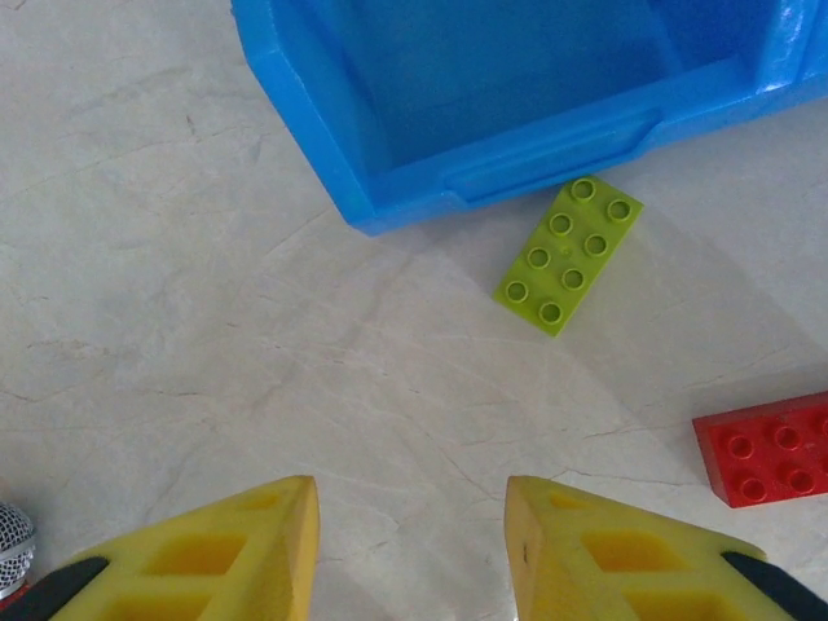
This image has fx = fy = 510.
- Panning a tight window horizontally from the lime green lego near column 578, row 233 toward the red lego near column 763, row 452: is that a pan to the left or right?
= right
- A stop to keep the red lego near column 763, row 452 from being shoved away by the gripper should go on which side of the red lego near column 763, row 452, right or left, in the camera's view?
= right
